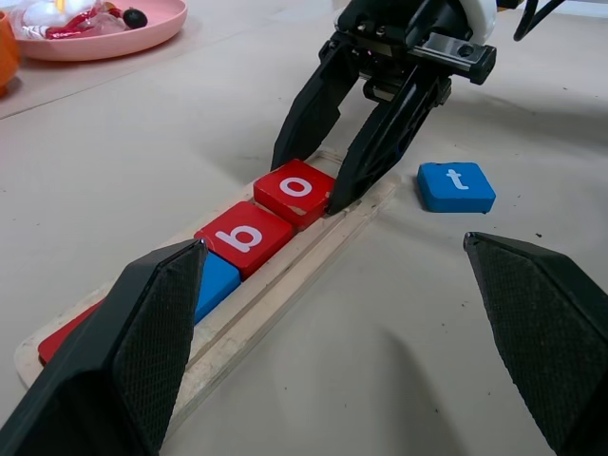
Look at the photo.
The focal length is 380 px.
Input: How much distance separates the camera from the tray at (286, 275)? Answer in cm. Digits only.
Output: 14.8
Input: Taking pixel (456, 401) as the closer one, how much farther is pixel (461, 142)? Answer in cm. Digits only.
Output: 11.9
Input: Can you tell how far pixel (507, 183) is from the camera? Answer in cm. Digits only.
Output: 20.1
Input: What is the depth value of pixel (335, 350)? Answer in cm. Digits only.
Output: 12.7
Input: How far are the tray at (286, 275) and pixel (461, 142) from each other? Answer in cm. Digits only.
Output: 15.3
